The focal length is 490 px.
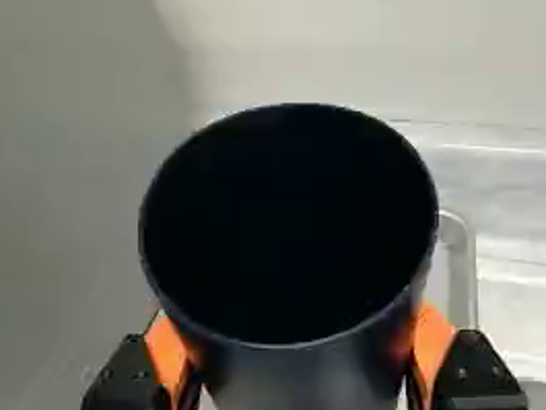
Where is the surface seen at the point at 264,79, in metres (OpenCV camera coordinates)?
(-0.007, -0.106, 0.423)

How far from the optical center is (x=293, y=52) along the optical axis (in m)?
0.399

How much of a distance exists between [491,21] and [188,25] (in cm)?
23.4

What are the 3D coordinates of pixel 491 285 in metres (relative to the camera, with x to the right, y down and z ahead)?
(0.176, 0.065, 0.387)

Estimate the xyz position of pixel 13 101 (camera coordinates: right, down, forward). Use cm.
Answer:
(-12.1, -4.8, 23.7)

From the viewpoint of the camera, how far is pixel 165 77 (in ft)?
1.170

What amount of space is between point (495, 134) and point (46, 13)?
0.316 meters

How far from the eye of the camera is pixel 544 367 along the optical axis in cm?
33.2

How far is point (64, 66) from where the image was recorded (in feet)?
0.872

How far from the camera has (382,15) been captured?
359 mm

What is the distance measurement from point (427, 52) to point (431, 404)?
0.983 ft

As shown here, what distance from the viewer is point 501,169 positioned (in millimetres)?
380

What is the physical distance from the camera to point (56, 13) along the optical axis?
256 millimetres

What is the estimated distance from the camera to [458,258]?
0.393 m

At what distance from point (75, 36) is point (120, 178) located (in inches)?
3.47

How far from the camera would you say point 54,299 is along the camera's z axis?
10.83 inches
